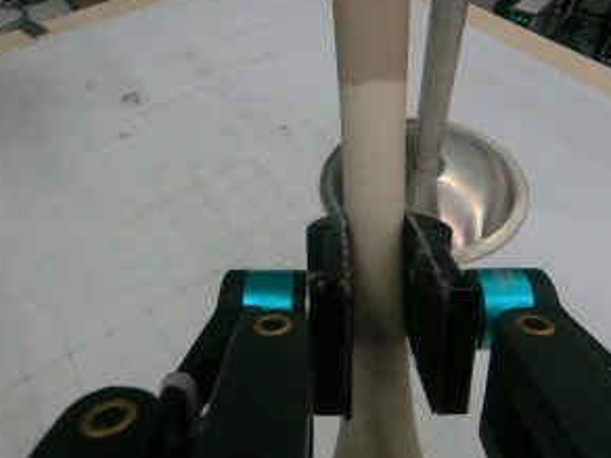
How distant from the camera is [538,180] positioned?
321 millimetres

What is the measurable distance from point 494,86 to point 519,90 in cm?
2.2

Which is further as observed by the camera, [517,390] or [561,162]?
[561,162]

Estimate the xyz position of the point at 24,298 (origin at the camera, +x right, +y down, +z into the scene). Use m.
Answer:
(-0.178, 0.044, 0.295)

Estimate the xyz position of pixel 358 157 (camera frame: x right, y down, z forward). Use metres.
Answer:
(0.011, -0.014, 0.092)

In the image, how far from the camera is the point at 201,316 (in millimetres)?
273

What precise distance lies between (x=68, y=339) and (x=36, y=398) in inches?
1.36

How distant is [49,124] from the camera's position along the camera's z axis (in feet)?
1.366

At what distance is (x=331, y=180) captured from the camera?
334 millimetres

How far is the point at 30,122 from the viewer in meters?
0.421

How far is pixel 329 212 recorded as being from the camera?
31.6 cm

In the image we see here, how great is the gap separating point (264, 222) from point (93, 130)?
197 millimetres

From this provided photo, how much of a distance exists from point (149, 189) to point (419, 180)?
0.658 ft

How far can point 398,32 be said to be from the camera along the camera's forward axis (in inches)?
3.35

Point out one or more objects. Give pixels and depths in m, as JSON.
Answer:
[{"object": "utensil", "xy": [371, 143], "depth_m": 0.090}]

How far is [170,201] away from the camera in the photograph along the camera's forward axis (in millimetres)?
339

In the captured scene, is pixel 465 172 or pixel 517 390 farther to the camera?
pixel 465 172
